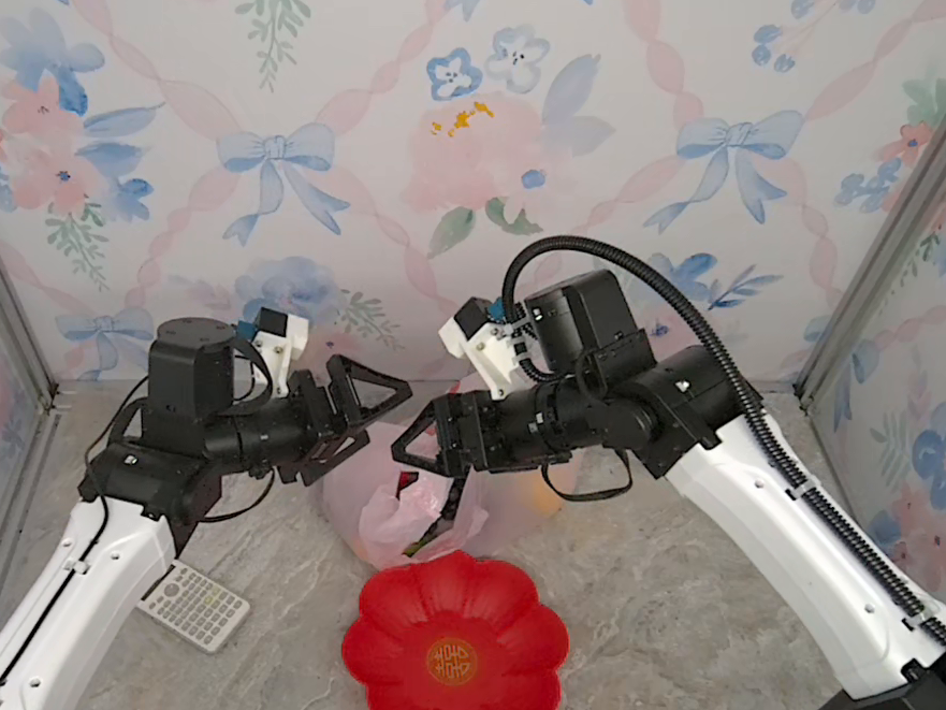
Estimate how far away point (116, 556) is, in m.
0.514
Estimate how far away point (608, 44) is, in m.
0.905
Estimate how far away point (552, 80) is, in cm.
93.7
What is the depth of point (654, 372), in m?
0.537
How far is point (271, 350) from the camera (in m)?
0.713
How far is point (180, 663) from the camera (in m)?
0.954
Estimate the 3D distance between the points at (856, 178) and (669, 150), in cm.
25.0
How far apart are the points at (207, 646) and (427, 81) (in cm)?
71.4
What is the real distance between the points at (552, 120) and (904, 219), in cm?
48.0
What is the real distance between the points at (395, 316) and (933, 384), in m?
0.721
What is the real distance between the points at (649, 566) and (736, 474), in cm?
57.0
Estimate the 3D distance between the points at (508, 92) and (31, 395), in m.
0.830
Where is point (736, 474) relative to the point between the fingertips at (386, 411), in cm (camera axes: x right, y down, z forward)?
21.8, 5.6, -23.9
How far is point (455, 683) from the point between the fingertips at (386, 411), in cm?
37.0
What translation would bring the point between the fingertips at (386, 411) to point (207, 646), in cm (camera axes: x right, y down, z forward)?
-21.1, 26.4, 21.5
